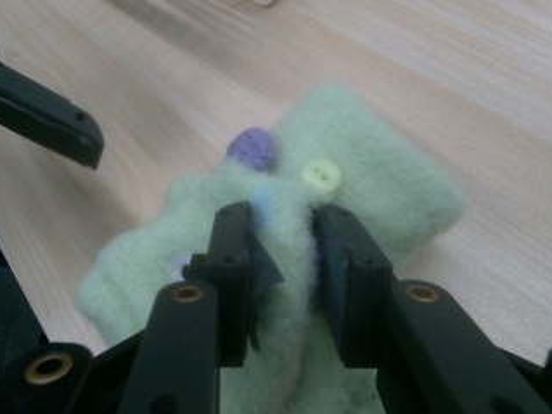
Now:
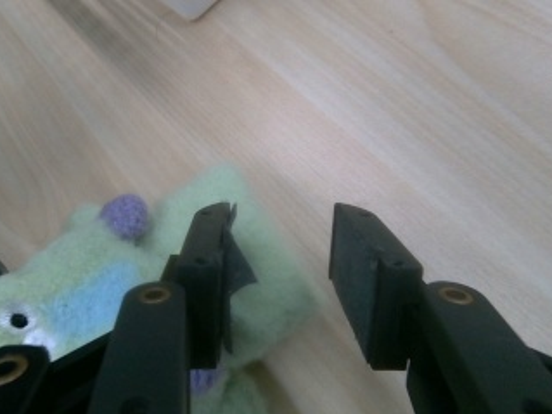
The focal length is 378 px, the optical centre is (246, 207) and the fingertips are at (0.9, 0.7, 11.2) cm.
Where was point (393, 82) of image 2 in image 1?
[481, 37]
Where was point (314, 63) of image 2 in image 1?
[396, 29]
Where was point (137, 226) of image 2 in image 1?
[268, 155]
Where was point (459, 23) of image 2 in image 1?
out of view
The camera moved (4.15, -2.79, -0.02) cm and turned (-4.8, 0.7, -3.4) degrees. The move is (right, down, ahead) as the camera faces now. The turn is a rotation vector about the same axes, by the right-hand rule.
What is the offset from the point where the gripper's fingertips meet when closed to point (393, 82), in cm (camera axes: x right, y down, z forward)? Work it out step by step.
Match in image 1: (481, 37)
Lens distortion: small
Corrected for the turn = (481, 37) rotated by (4.8, -0.7, 3.4) degrees = (495, 14)
Shift in x = 495 - 393 = 102 px
Pixels from centre = 495 - 246 = 249 px
Depth = (focal length × move right - pixels from centre × move ahead) / shift = (378 × 4.15 - 249 × (-0.02)) / 102 = (1568.7 - (-4.98)) / 102 = 1573.68 / 102 = 15.4 cm
Right of the camera = (x - centre x) × depth / focal length = (393 - 246) × 15.4 / 378 = 6.0 cm
Down from the camera = (y - centre y) × depth / focal length = (82 - 207) × 15.4 / 378 = -5.1 cm
From the fingertips = (right, down, depth) - fingertips = (6.0, -5.1, 15.4) - (0.9, 0.7, 11.2) = (5.1, -5.8, 4.2) cm
If I closed now, would that point be between the fingertips? no
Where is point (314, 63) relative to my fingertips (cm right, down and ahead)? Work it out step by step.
Match in image 1: (396, 29)
Lens distortion: small
Corrected for the turn = (396, 29) rotated by (4.8, -0.7, 3.4) degrees = (409, -1)
Shift in x = 409 - 314 = 95 px
Pixels from centre = 409 - 246 = 163 px
Depth = (focal length × move right - pixels from centre × move ahead) / shift = (378 × 4.15 - 163 × (-0.02)) / 95 = (1568.7 - (-3.26)) / 95 = 1571.96 / 95 = 16.5 cm
Right of the camera = (x - centre x) × depth / focal length = (314 - 246) × 16.5 / 378 = 3.0 cm
Down from the camera = (y - centre y) × depth / focal length = (63 - 207) × 16.5 / 378 = -6.3 cm
From the fingertips = (right, down, depth) - fingertips = (3.0, -6.3, 16.5) - (0.9, 0.7, 11.2) = (2.1, -7.0, 5.3) cm
If I closed now, would that point be between the fingertips? no
